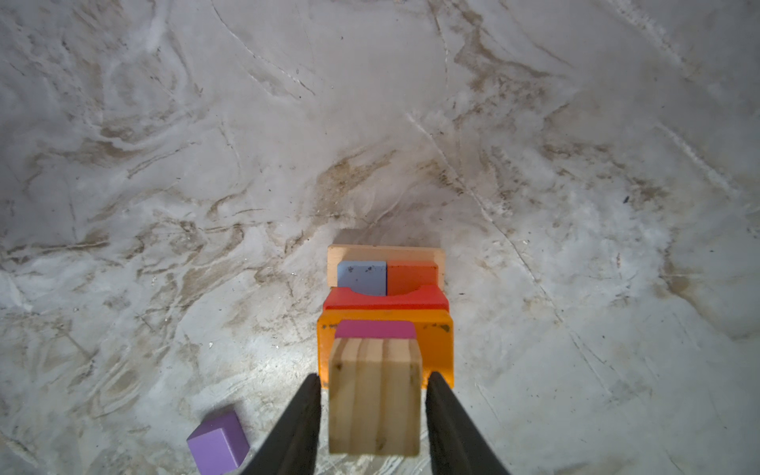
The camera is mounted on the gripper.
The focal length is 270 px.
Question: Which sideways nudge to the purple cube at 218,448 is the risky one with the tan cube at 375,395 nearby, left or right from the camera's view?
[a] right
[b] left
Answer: [a] right

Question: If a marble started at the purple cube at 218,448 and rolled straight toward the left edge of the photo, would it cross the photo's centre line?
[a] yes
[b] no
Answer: [b] no

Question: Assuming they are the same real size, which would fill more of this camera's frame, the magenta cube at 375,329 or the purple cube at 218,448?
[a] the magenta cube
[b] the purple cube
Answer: [a] the magenta cube

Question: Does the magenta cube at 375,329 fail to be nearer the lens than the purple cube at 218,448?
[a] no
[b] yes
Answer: [a] no

